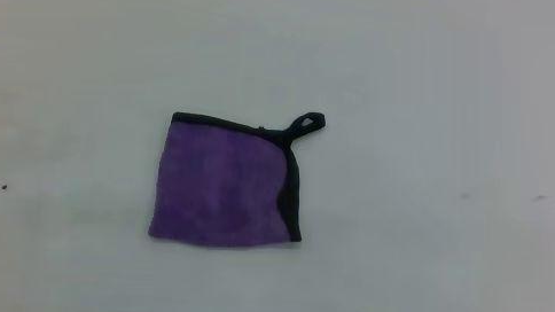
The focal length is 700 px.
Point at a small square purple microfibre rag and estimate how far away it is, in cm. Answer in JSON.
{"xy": [228, 174], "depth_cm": 57.0}
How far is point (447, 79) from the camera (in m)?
0.624
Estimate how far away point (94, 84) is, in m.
0.624
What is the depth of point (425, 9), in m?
0.667
